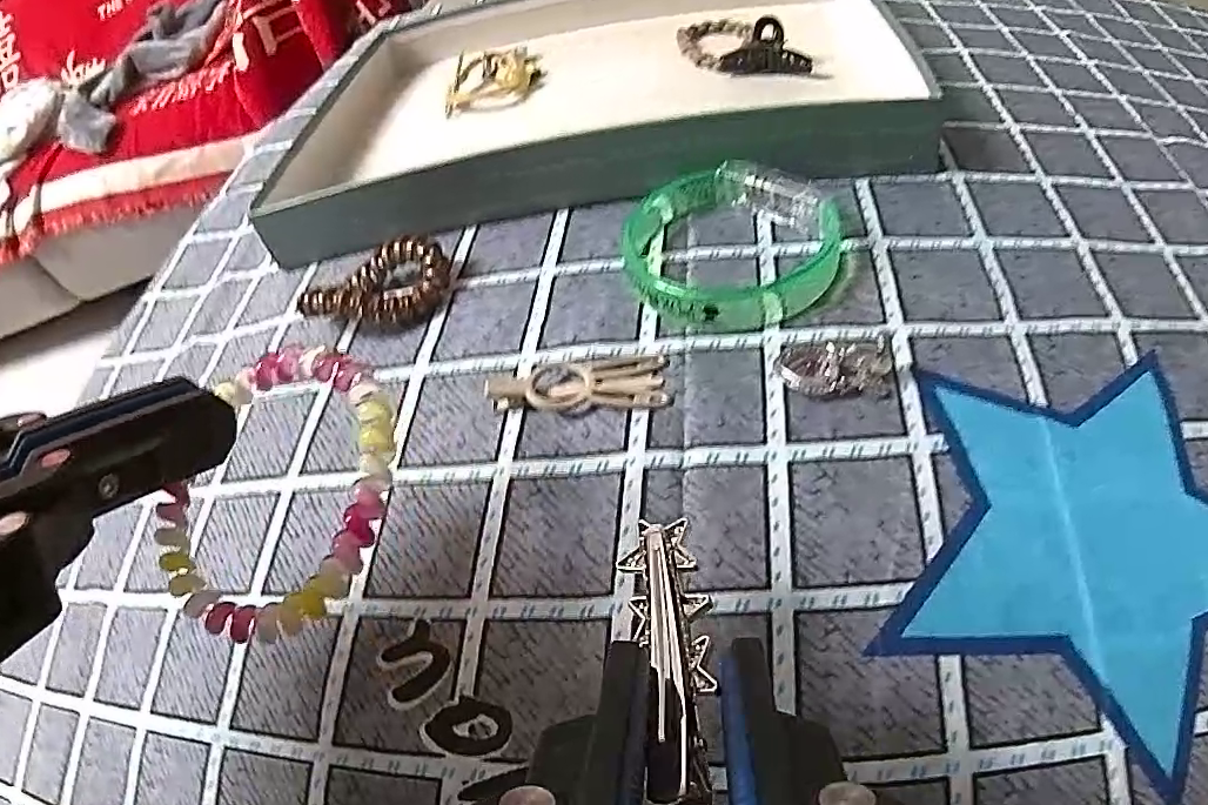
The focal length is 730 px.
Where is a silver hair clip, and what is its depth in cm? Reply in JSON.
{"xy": [623, 383], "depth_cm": 21.4}
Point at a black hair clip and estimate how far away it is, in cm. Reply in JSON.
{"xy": [759, 54], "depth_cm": 30.5}
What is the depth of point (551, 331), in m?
0.234
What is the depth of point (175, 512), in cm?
14.2
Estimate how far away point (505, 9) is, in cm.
36.8
